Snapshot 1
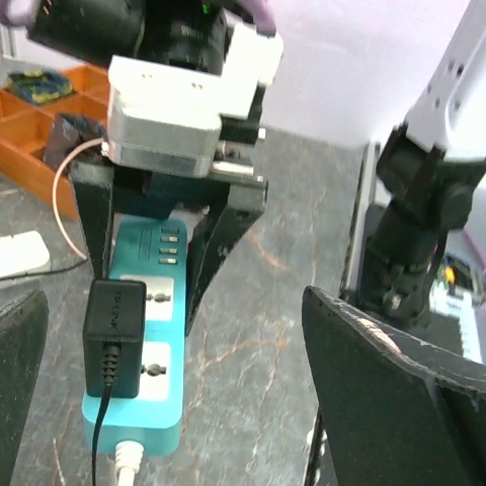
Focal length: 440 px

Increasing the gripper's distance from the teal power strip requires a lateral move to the right.
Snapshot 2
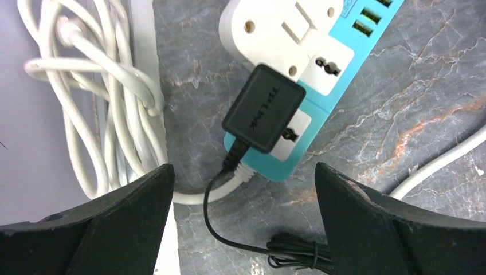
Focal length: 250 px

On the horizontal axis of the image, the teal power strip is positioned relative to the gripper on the right.
